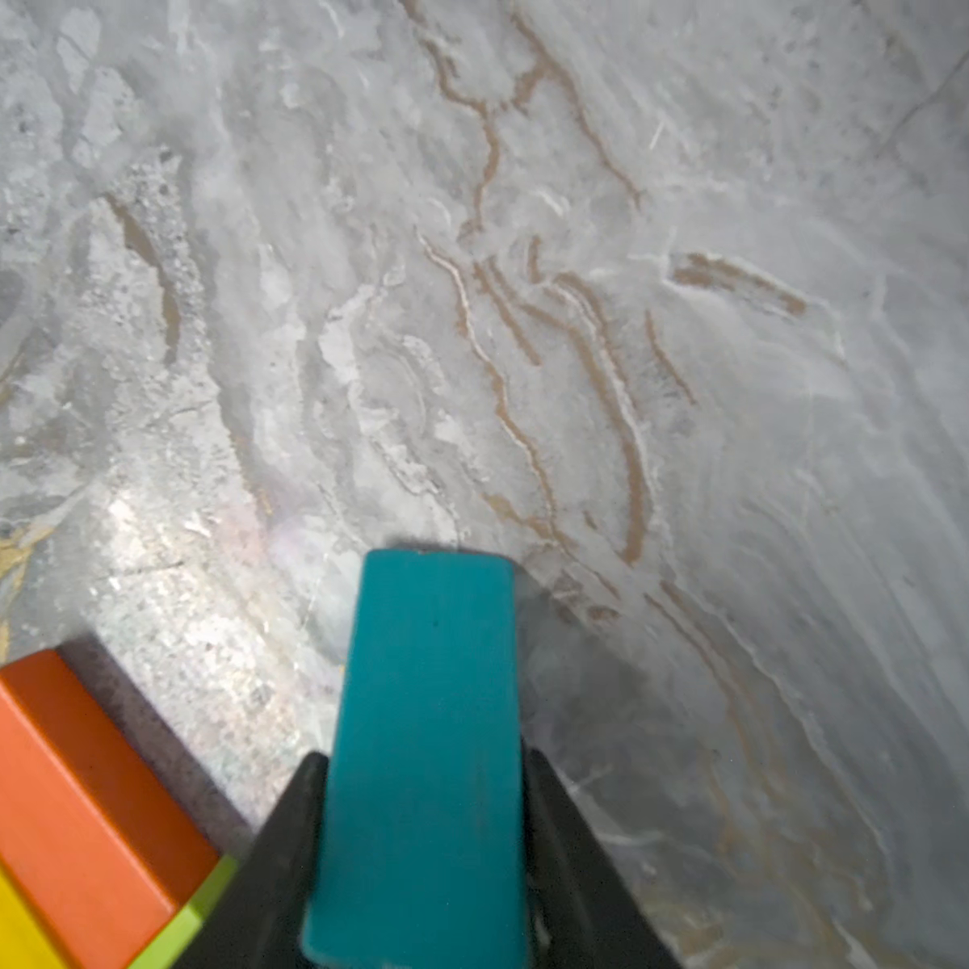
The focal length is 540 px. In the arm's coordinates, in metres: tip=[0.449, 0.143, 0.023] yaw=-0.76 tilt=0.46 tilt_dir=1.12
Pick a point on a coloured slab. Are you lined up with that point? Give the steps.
Coloured slab: pixel (421, 862)
Spot straight below the gripper: (430, 783)
Gap right in the image ≈ 0.002 m
Gap up in the image ≈ 0.002 m
Image right, in the arm's axes = (cos(yaw), sin(yaw)) = (cos(-0.76), sin(-0.76)) = (0.725, -0.689)
Image up, in the arm's axes = (-sin(yaw), cos(yaw)) = (0.689, 0.725)
Move = gap right · image right + gap up · image up = 0.002 · (0.725, -0.689) + 0.002 · (0.689, 0.725) = (0.003, 0.000) m
Goal = tip + move = (0.449, 0.143) + (0.003, 0.000) = (0.452, 0.143) m
Length of the move = √(0.003² + 0.000²) = 0.003 m
Lined up (within 0.02 m)? 0.003 < 0.02, so yes
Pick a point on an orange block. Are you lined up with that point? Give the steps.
Orange block: pixel (108, 859)
Spot straight below the gripper: (430, 783)
Gap right in the image ≈ -0.065 m
Gap up in the image ≈ -0.022 m
Image right, in the arm's axes = (cos(yaw), sin(yaw)) = (cos(-0.76), sin(-0.76)) = (0.725, -0.689)
Image up, in the arm's axes = (-sin(yaw), cos(yaw)) = (0.689, 0.725)
Move = gap right · image right + gap up · image up = -0.065 · (0.725, -0.689) + (-0.022) · (0.689, 0.725) = (-0.062, 0.029) m
Goal = tip + move = (0.449, 0.143) + (-0.062, 0.029) = (0.387, 0.172) m
Length of the move = √((-0.062)² + 0.029²) = 0.068 m
Lined up (within 0.02 m)? 0.068 ≥ 0.02, so no
